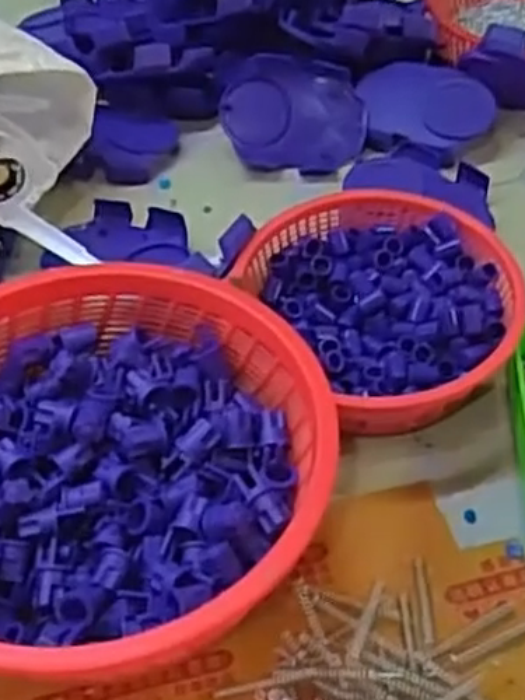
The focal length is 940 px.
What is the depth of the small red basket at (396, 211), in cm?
45.7
